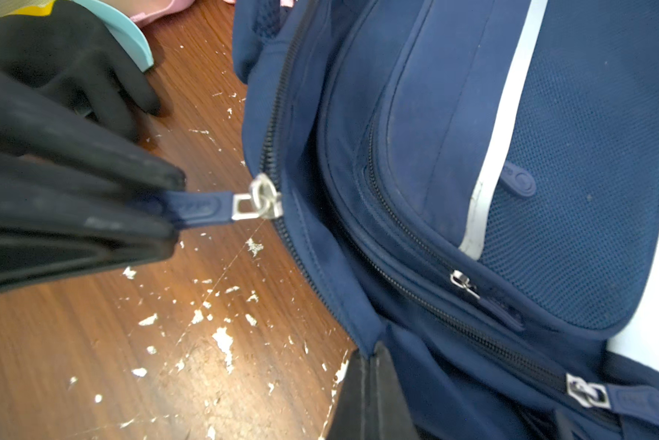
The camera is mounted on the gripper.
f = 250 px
Operator: how far to strafe and how far to raise or lower to aim at the silver zipper slider at [459, 279]
Robot: The offset is 0.052 m to the right and 0.011 m up.
Operator: Along the direction of approach, how far does the silver zipper slider at [459, 279] lie ahead of the tips?
Robot: Estimated 0.031 m.
Operator: Side offset from my fingertips to the black glove at [60, 51]?
Robot: Maybe 0.237 m to the left.
